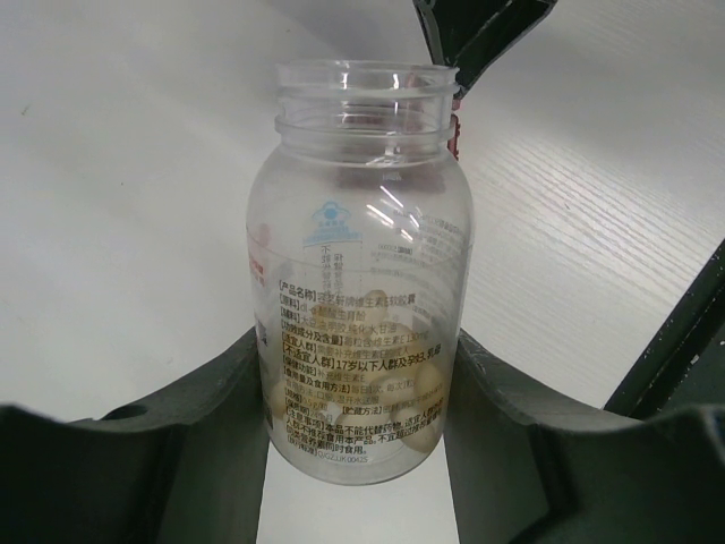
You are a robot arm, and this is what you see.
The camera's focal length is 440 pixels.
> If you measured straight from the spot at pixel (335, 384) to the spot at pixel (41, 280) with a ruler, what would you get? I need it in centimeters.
approximately 38.7 cm
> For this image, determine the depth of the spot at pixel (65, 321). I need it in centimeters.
approximately 36.9 cm
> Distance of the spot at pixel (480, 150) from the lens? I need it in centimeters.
approximately 32.8 cm
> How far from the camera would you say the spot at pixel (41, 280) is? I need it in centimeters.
approximately 37.2 cm
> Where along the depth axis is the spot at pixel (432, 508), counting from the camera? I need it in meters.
approximately 0.329 m
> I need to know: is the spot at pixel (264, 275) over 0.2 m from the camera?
no
